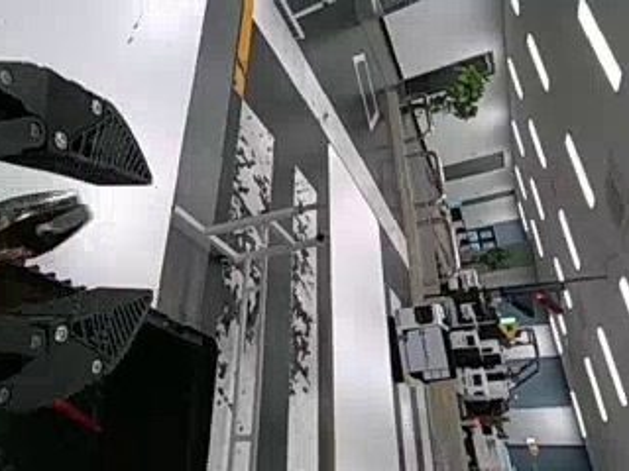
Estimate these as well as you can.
**Which one is more distant from the lens: point (213, 65) or point (158, 120)? Answer in JSON.**
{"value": "point (213, 65)"}

**Let me know the depth of point (443, 407). (Unit: metres) Answer in JSON.**
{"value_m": 6.16}

**Measure point (443, 407) to point (586, 205), straight line. (Unit: metres) Answer in JSON.**
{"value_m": 3.61}

**In terms of depth, which comes first from the camera: point (168, 207) or point (396, 218)? Answer in JSON.**
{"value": "point (168, 207)"}

**Please report the distance between the lens and point (398, 163). (Unit: metres) Answer in JSON.**
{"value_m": 7.36}

**How far does point (586, 205) lie from the point of view of this shot? (Unit: metres) Answer in JSON.**
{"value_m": 6.44}

**I'd like to know the distance between point (396, 218) and point (213, 65). (Unit: metres) Answer in JSON.**
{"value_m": 4.70}

